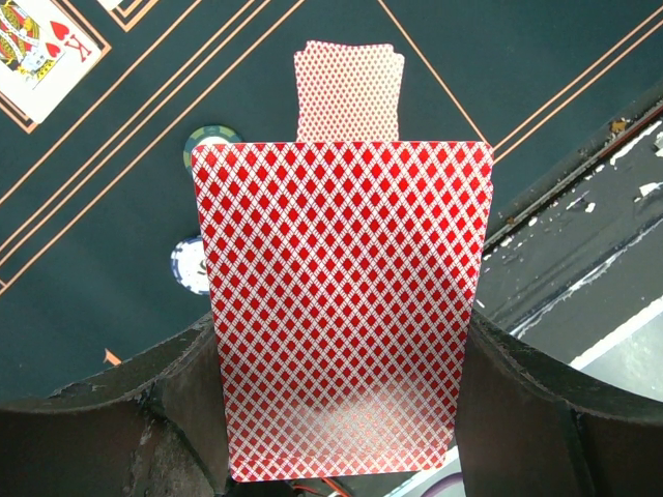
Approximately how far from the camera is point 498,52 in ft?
0.928

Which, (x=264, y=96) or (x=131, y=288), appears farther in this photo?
(x=131, y=288)

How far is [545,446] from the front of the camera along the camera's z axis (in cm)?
7.1

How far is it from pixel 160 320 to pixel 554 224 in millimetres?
296

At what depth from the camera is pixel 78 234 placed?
0.311m

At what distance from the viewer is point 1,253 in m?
0.314

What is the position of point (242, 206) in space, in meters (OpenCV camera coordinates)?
(-0.019, -0.009, 0.097)

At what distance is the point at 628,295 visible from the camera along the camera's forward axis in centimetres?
33.2

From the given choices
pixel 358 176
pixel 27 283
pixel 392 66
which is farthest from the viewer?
pixel 27 283

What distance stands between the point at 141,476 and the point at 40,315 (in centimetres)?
31.7

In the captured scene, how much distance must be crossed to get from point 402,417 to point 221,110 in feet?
0.771

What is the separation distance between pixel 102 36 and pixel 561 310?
36.6cm

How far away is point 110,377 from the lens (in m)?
0.083

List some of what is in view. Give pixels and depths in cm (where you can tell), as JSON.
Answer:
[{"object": "red-backed card", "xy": [349, 90], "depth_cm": 28.8}, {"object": "white-and-blue chip", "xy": [186, 265], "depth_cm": 30.5}, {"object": "face-up king", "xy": [17, 41], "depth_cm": 27.7}, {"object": "green chip", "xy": [212, 138]}]

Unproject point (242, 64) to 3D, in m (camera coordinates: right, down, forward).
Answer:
(-0.055, -0.115, 0.283)

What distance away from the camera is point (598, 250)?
12.74 inches

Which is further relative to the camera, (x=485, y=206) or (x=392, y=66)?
(x=392, y=66)

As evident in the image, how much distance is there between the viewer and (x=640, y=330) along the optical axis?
34.1cm
